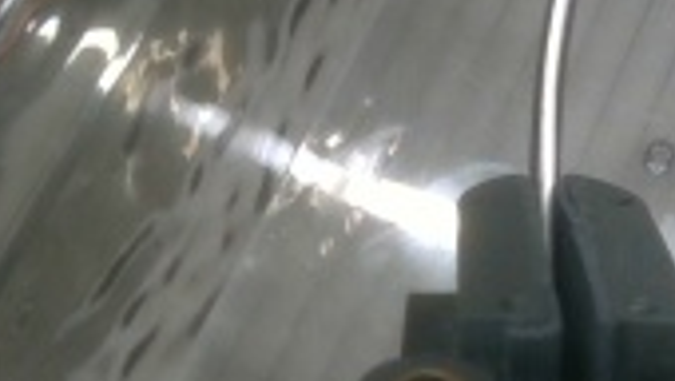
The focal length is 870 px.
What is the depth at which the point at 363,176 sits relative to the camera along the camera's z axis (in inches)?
7.80

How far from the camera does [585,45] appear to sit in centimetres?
19.5

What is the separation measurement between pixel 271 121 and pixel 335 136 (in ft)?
0.073

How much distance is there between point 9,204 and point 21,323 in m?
0.031

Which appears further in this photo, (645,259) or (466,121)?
(466,121)

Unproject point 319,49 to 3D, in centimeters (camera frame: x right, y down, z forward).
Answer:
(-0.3, -3.1, 19.0)

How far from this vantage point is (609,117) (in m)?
0.190

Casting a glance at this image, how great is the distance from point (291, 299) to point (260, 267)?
0.034 feet

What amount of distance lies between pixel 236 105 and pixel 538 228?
91 mm

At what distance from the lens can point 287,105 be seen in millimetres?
187

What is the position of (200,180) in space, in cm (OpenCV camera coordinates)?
(-2.5, -0.2, 16.6)

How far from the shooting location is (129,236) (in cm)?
14.9

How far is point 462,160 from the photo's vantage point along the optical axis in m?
0.194

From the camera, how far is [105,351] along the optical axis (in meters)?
0.158

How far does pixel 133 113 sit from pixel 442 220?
0.256 feet

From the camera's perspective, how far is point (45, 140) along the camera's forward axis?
0.156 meters

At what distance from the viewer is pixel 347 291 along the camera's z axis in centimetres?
19.1

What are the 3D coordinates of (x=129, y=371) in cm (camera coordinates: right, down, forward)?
(-3.8, 3.4, 17.0)

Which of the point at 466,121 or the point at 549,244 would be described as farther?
the point at 466,121

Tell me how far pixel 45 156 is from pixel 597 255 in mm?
107
